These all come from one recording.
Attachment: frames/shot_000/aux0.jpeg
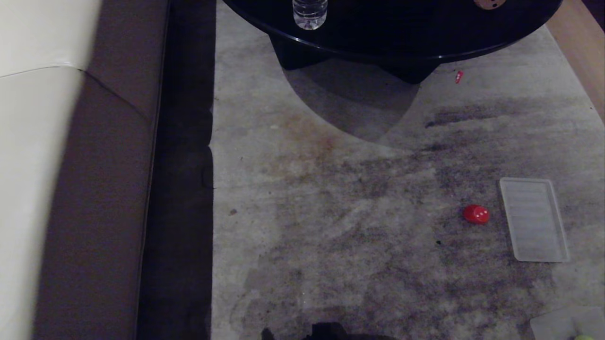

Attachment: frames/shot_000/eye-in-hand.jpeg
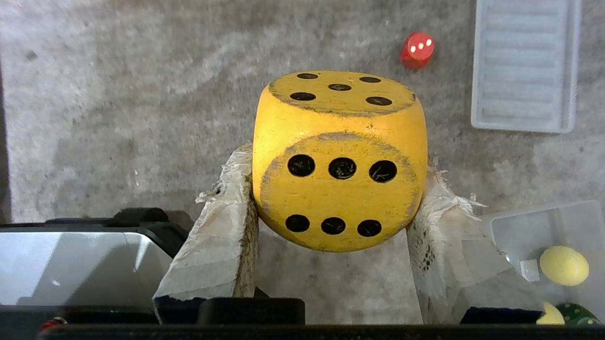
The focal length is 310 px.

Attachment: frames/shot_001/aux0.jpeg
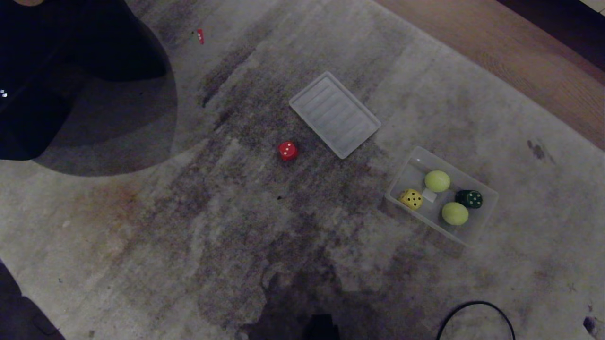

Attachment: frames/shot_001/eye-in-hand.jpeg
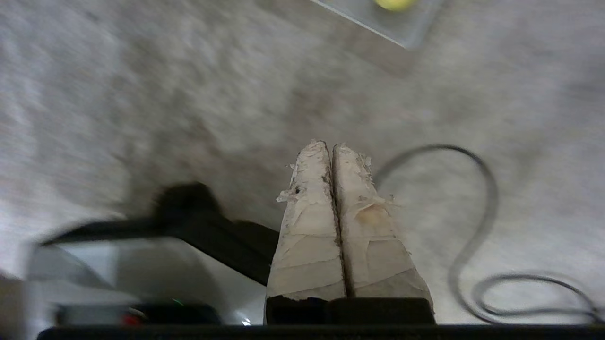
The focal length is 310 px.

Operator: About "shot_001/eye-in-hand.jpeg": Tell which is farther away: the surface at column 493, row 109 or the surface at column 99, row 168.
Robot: the surface at column 99, row 168
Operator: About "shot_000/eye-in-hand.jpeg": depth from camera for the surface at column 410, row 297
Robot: 57.8 centimeters
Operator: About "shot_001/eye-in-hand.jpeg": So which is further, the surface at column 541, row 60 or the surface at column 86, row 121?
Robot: the surface at column 86, row 121
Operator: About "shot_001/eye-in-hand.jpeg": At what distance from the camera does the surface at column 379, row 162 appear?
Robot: 53.8 centimeters
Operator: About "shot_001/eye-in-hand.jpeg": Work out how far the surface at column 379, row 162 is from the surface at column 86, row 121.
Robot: 58.8 centimeters
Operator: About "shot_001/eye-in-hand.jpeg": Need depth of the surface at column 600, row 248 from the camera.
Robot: 53.0 centimeters
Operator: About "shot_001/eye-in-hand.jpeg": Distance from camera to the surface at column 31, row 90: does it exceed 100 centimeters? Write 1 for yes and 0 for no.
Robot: 0
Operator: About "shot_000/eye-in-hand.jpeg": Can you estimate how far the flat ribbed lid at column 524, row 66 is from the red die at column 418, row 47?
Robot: 22.1 centimeters
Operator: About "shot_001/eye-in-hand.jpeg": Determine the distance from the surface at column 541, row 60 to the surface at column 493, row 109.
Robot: 9.1 centimeters
